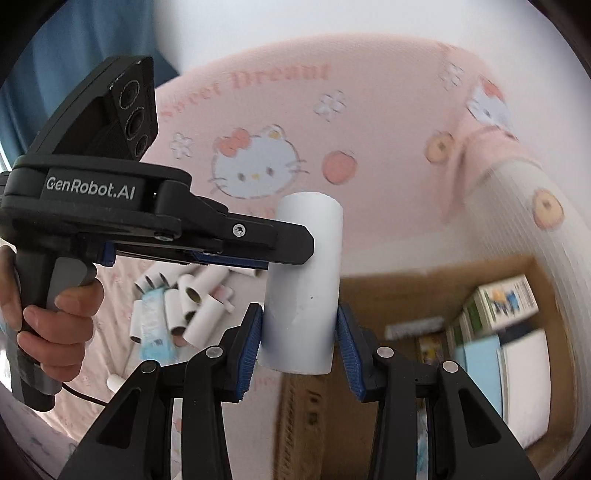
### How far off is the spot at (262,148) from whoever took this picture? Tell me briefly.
42.1 cm from the camera.

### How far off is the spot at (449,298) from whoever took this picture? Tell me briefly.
20.1 cm from the camera.

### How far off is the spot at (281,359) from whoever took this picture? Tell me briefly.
10.4 cm from the camera.

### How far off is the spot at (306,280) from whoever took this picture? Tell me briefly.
10.9 cm from the camera.

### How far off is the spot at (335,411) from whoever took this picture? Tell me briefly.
23.5 cm from the camera.

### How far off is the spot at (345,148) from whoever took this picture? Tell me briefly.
40.8 cm from the camera.

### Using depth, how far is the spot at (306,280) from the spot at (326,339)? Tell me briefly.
Somewhere around 3.3 cm.

